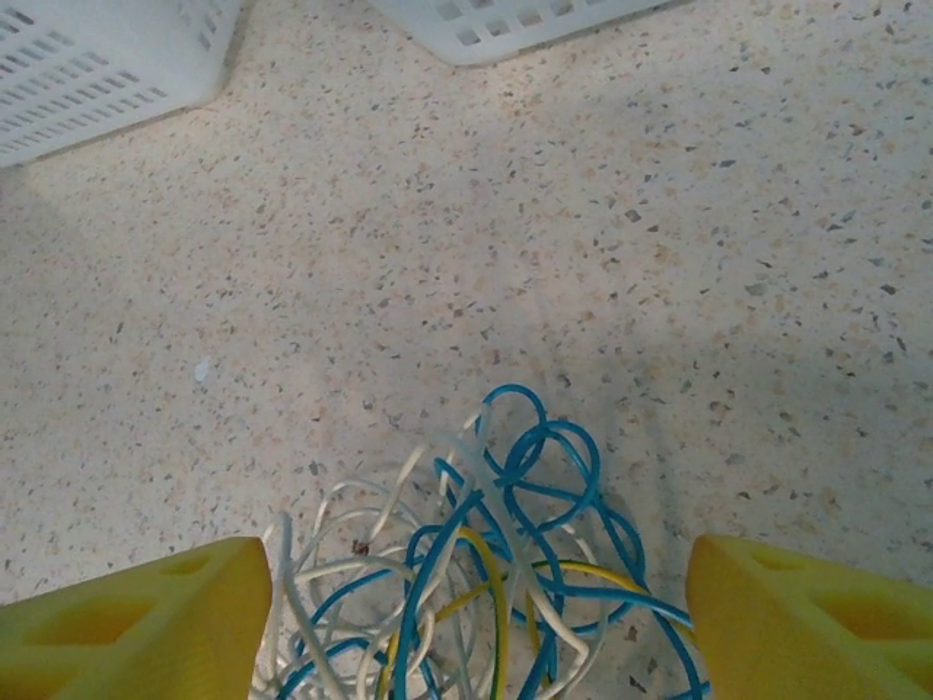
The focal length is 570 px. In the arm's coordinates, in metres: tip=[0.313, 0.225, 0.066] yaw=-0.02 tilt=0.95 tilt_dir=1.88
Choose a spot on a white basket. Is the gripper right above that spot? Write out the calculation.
White basket: at (89, 66)
Where the gripper would land: (557, 579)
Offset right in the picture ≈ -0.176 m
Offset up in the picture ≈ 0.205 m
Picture right, in the arm's axes = (cos(yaw), sin(yaw)) = (cos(-0.02), sin(-0.02)) = (1.000, -0.020)
Picture up, in the arm's axes = (-sin(yaw), cos(yaw)) = (0.020, 1.000)
Move = offset right × picture right + offset up × picture up = -0.176 × (1.000, -0.020) + 0.205 × (0.020, 1.000) = (-0.172, 0.209) m
Target = tip + move = (0.313, 0.225) + (-0.172, 0.209) = (0.141, 0.434) m
Length of the move = √((-0.172)² + 0.209²) = 0.271 m
Lined up (within 0.02 m)? 0.271 ≥ 0.02, so no
